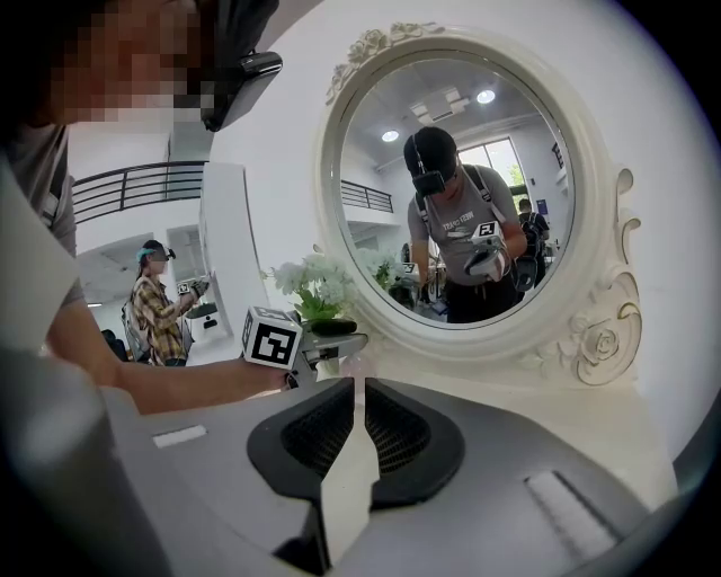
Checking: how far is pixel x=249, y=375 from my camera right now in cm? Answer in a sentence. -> The depth is 23.2 centimeters.
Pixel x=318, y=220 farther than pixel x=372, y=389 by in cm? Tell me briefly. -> About 30.7 centimeters further away.
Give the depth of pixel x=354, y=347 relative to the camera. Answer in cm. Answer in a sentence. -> It's about 28.6 centimeters away.
